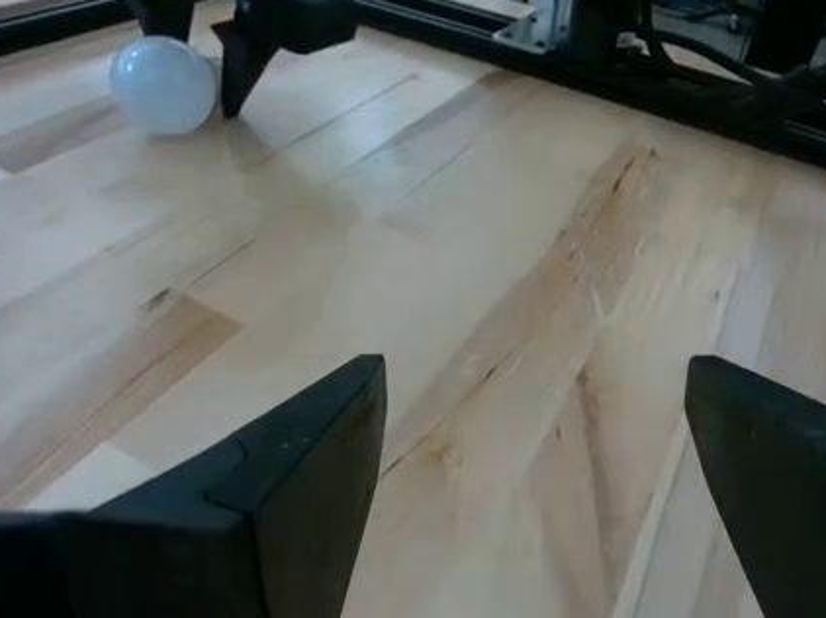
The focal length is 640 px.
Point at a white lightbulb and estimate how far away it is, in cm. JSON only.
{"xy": [159, 71], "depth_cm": 36.7}
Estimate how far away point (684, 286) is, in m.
0.344
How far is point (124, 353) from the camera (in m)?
0.263
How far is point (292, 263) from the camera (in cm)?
32.0
